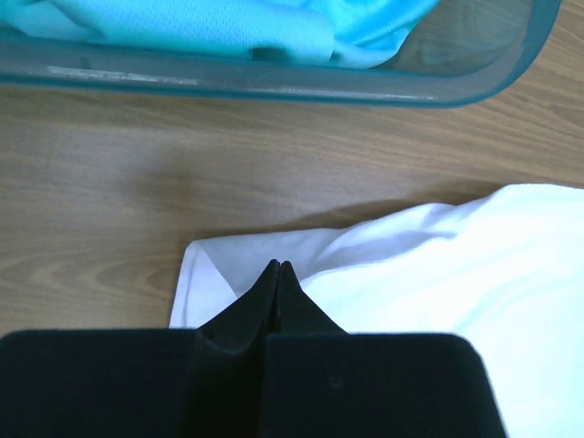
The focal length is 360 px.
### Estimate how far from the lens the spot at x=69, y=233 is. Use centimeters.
19.1

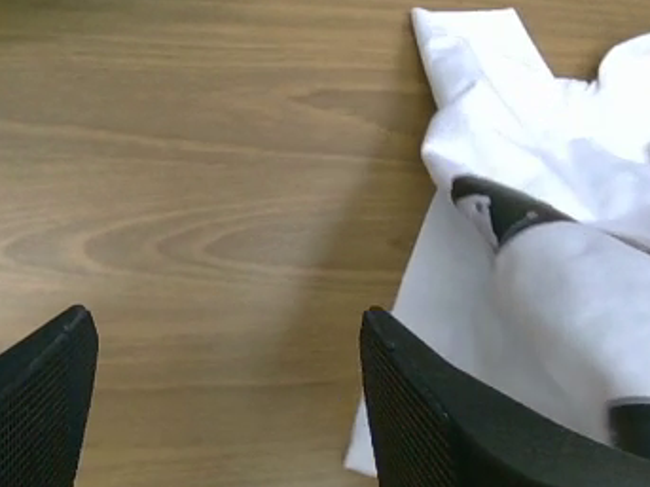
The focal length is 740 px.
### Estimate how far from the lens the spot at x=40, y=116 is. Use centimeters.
33.1

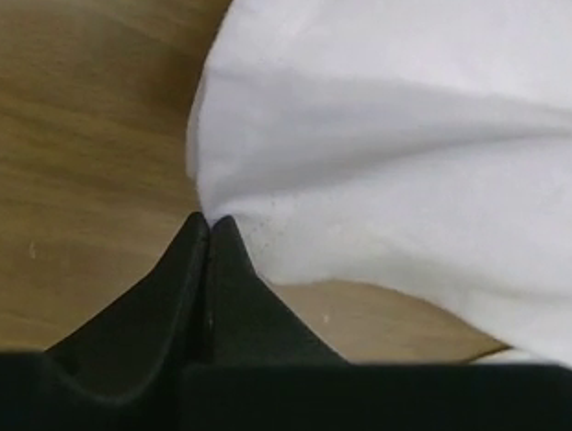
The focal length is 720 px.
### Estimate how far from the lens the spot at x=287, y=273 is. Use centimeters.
25.0

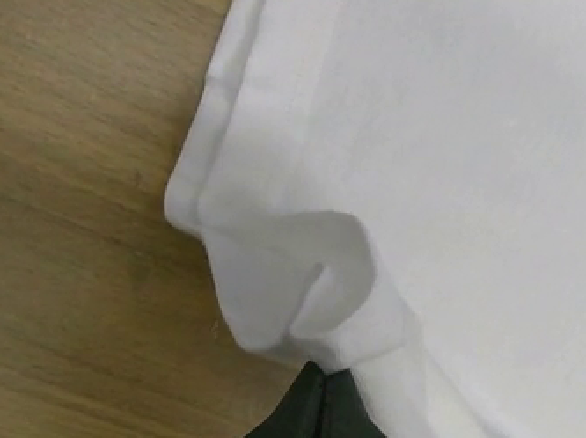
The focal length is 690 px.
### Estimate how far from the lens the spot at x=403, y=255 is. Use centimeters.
20.3

